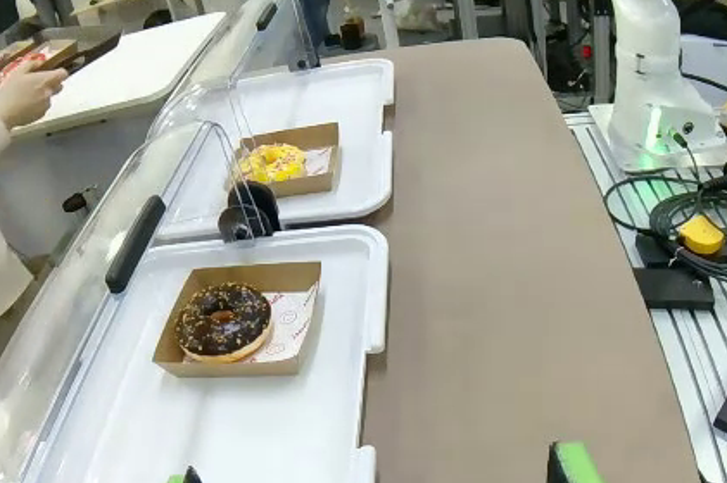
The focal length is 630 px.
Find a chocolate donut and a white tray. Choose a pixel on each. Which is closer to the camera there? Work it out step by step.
Chocolate donut: pixel (223, 325), depth ~ 57.2 cm
White tray: pixel (277, 454), depth ~ 48.7 cm
Depths: 48.7 < 57.2
Closer to the camera: white tray
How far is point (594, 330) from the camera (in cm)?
52.0
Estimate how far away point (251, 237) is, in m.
0.669
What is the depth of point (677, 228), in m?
0.787
